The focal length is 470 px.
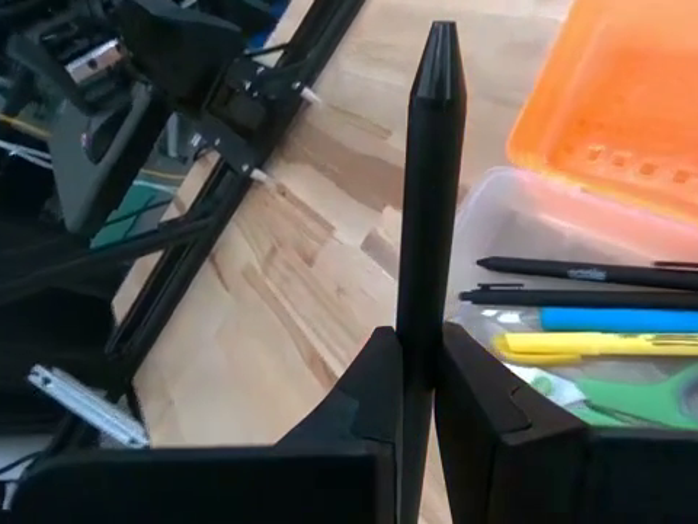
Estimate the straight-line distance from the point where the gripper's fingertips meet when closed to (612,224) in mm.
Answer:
188

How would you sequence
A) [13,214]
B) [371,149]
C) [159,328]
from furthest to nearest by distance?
[13,214] > [159,328] > [371,149]

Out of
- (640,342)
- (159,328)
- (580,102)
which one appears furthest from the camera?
(159,328)

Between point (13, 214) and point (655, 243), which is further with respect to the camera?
point (13, 214)

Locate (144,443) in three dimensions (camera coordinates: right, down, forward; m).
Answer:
(-0.230, 0.204, 0.536)

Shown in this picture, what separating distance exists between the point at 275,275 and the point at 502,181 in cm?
26.0

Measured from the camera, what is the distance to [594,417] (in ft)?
0.72

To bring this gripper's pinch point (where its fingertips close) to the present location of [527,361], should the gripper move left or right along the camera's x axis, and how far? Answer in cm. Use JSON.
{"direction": "right", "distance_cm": 8.3}

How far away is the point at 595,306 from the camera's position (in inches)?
9.41

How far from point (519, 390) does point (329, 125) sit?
0.46 metres

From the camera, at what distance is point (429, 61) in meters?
0.07

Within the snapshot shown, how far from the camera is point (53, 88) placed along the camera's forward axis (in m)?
0.29

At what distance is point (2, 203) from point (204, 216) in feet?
10.43

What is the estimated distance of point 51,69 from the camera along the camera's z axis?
28.4 cm

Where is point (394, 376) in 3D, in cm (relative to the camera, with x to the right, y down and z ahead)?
(0.8, 1.9, 7.6)

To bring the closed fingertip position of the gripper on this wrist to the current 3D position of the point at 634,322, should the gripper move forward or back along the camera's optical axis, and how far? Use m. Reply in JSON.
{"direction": "forward", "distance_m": 0.110}

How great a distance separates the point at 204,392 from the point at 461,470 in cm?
45.8

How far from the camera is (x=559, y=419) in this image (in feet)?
0.20

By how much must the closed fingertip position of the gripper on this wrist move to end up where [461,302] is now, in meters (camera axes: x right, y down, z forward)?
(0.057, 0.007, 0.189)

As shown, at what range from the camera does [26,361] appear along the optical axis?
1.752ft

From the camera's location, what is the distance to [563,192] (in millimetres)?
253

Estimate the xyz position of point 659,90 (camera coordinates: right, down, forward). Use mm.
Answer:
(176, -97, 256)

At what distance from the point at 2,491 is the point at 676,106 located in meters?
0.84

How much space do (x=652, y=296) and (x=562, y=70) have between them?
15.0cm

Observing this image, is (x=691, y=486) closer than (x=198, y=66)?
Yes

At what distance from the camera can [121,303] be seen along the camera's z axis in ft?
2.32

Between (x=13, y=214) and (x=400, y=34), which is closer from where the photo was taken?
(x=400, y=34)
